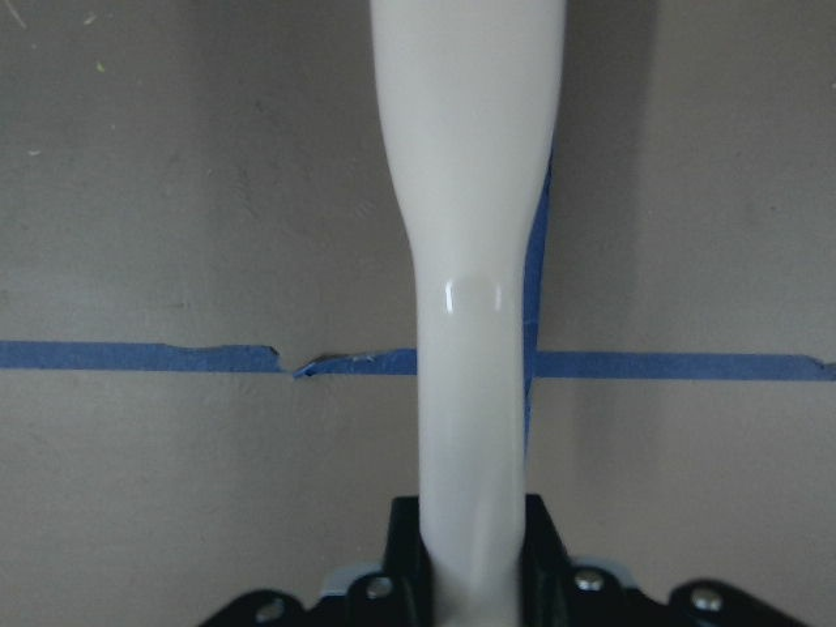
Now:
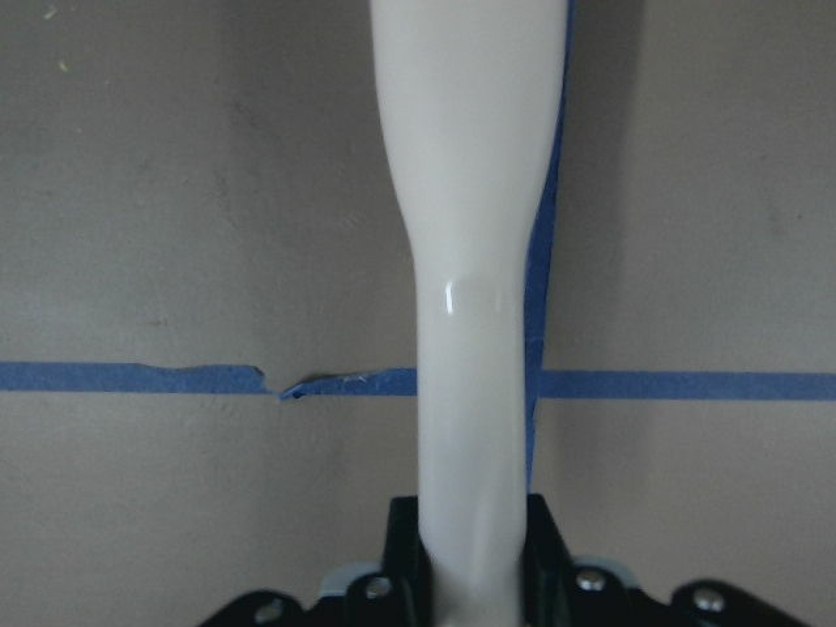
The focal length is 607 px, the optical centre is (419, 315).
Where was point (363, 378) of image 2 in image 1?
[371, 357]
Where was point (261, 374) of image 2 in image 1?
[276, 353]
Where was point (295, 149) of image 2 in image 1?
[311, 144]
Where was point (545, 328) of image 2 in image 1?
[540, 311]
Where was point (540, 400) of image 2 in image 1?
[535, 379]
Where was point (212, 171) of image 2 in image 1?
[234, 164]
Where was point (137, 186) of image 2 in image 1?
[165, 177]
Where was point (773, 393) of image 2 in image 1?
[752, 374]
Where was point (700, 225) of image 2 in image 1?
[682, 216]
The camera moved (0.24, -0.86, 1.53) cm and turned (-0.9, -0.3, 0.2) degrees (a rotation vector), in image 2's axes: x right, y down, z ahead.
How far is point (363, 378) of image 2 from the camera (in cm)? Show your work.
In image 1: (371, 357)
Lens distortion: small
Without the rotation = (371, 357) rotated by (0.9, 0.3, -0.2) degrees = (374, 348)
Disparity in y = 348 - 378 = -30 px
Pixels from centre = 348 - 315 = 33 px
Depth = (focal length * move down - pixels from centre * move ahead) / disparity = (607 * (-0.86) - 33 * 1.53) / (-30) = (-522.02 - 50.49) / (-30) = -572.51 / (-30) = 19.1 cm
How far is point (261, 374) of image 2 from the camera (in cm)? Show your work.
In image 1: (276, 353)
Lens distortion: small
Without the rotation = (276, 353) rotated by (0.9, 0.3, -0.2) degrees = (280, 344)
Disparity in y = 344 - 374 = -30 px
Pixels from centre = 344 - 315 = 29 px
Depth = (focal length * move down - pixels from centre * move ahead) / disparity = (607 * (-0.86) - 29 * 1.53) / (-30) = (-522.02 - 44.37) / (-30) = -566.39 / (-30) = 18.9 cm
